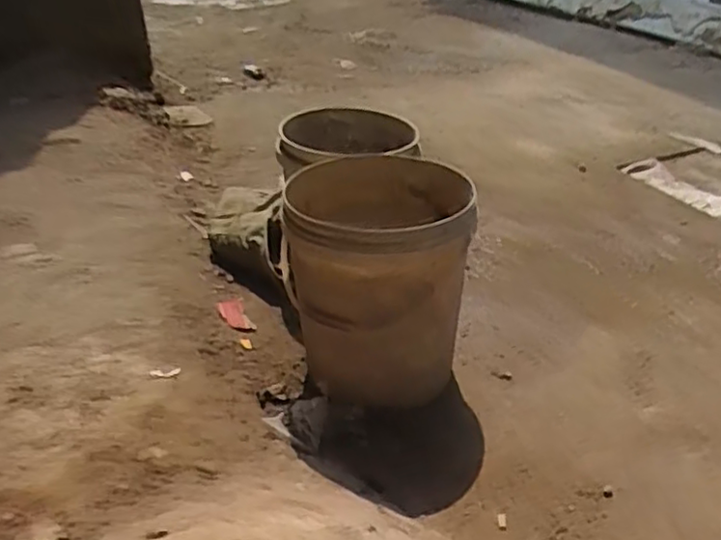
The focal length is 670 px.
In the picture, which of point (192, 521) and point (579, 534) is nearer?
point (192, 521)

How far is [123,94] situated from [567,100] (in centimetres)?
163.6

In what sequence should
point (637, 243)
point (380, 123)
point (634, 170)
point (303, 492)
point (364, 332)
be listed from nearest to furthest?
1. point (303, 492)
2. point (364, 332)
3. point (380, 123)
4. point (637, 243)
5. point (634, 170)

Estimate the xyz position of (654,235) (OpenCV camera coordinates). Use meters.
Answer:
(0.783, -0.091, 1.769)

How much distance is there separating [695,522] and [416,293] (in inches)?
20.55

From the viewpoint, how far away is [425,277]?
0.992 m

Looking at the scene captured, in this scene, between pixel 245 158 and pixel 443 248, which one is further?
pixel 245 158

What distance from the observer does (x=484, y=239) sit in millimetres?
1690

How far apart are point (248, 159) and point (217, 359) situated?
1.046 metres

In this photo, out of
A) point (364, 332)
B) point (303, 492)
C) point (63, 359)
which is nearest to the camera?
point (303, 492)

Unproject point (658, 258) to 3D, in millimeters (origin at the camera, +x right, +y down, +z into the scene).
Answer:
(741, -28, 1653)

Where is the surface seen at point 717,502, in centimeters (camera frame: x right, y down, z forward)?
(53.4, 34.9, 99.3)

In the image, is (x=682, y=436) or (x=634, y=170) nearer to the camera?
(x=682, y=436)

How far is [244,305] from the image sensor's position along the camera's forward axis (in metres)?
1.431

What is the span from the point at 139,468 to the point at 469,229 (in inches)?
23.13

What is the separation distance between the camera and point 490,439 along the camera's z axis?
1.147 metres

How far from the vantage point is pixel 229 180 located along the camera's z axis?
213.2 centimetres

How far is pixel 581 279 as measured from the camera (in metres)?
1.583

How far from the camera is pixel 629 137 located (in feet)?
7.629

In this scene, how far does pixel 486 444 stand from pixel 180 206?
1065 mm

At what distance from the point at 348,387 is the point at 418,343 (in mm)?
177

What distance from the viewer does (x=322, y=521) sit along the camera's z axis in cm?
84.8

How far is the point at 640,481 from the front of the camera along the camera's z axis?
3.374ft
